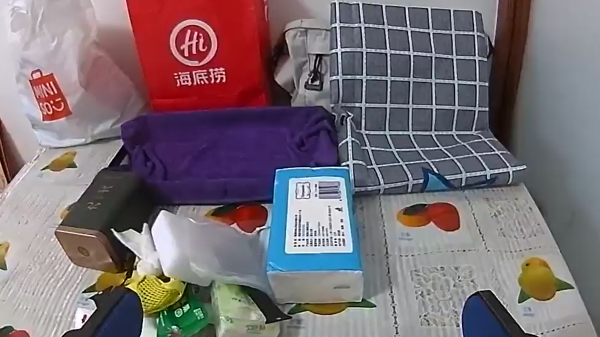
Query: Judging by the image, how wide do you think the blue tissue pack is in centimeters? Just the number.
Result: 8.8
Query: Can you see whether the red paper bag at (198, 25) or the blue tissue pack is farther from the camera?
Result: red paper bag
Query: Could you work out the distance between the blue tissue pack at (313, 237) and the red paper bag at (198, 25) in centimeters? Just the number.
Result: 42.3
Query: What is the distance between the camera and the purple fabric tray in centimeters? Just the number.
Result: 58.5
